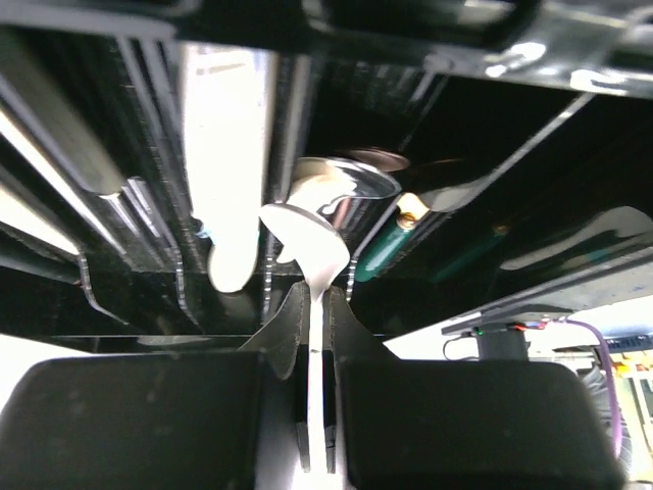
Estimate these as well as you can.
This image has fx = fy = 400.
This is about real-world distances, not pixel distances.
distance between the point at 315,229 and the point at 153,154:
5.9 centimeters
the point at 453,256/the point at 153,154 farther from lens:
the point at 453,256
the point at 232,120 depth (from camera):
10.7 centimeters
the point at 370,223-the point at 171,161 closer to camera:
the point at 171,161
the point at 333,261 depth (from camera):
13.1 centimeters
